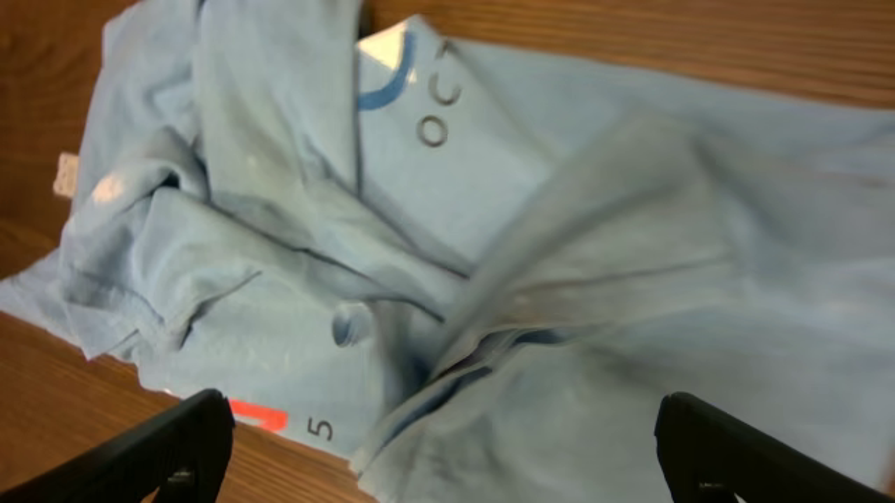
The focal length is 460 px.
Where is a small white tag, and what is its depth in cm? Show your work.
Pixel: (66, 172)
Opposite edges: (62, 196), (71, 154)
Size in pixels = √((71 - 62)² + (196 - 154)²) = 43 px
True size ≈ 2.8 cm
Depth = focal length × true size / size in pixels = 460 × 2.8 / 43 = 30.0 cm
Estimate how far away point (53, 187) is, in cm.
29.7
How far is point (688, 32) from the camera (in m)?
0.192
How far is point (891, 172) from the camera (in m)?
0.174
